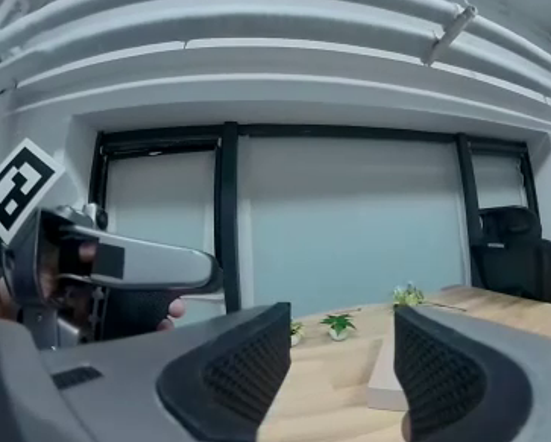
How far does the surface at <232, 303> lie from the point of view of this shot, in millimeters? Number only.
1291
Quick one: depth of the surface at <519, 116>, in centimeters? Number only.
102.3
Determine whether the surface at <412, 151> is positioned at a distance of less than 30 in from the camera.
No
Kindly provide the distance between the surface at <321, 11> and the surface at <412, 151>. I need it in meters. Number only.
1.127
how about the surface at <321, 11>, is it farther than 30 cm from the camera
Yes
